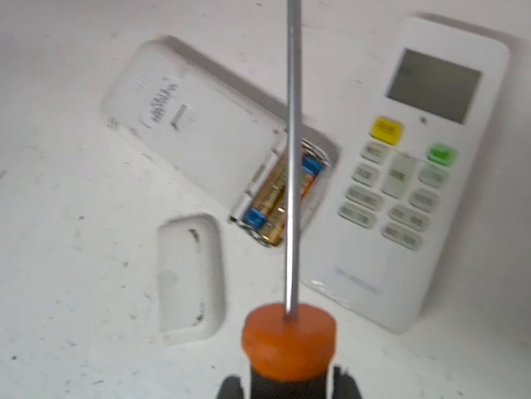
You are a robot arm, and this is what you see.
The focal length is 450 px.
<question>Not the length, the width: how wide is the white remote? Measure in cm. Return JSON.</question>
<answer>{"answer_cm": 5.3}</answer>
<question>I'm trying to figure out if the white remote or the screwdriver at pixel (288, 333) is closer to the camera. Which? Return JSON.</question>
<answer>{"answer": "screwdriver"}</answer>
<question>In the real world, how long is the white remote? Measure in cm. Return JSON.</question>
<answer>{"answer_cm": 12.8}</answer>
